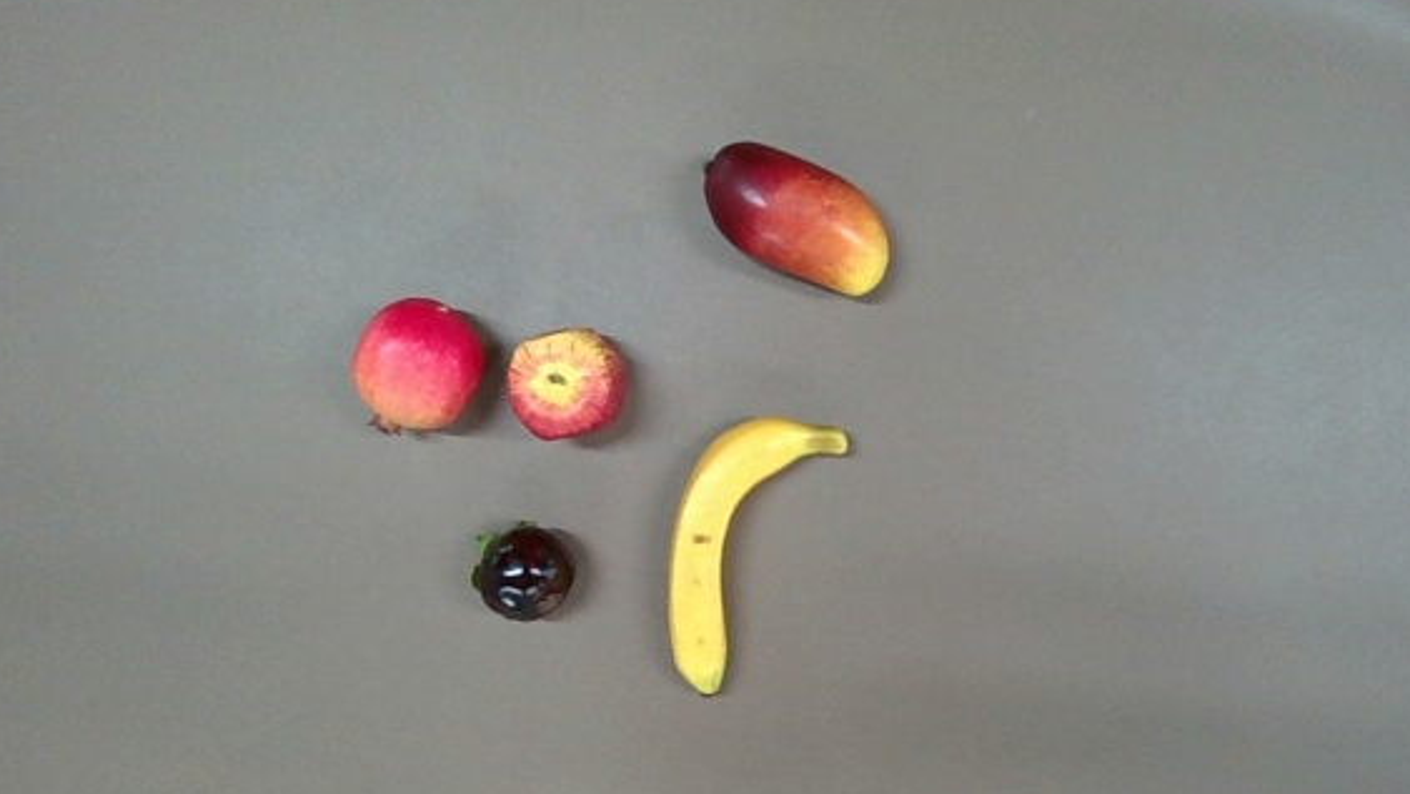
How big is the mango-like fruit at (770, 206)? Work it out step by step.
True size: about 11.6 cm
Opposite edges: (705, 178), (887, 256)
Size in pixels = sqrt((887 - 705)^2 + (256 - 178)^2) = 198 px
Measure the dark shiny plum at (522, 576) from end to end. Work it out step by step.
True size: about 6.1 cm
Opposite edges: (503, 616), (547, 529)
Size in pixels = sqrt((547 - 503)^2 + (616 - 529)^2) = 97 px
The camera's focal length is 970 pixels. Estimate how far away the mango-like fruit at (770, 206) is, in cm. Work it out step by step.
Distance = focal length * true size / size in pixels = 970 * 11.6 / 198 = 56.8 cm
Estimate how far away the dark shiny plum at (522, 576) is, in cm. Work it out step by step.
Distance = focal length * true size / size in pixels = 970 * 6.1 / 97 = 61.0 cm
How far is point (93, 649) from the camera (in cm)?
66.3
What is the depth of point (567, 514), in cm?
64.2
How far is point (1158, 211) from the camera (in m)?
0.603
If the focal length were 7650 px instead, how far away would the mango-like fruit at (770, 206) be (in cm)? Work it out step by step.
Distance = focal length * true size / size in pixels = 7650 * 11.6 / 198 = 448.2 cm
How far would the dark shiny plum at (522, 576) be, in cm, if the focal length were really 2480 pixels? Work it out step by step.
Distance = focal length * true size / size in pixels = 2480 * 6.1 / 97 = 156.0 cm
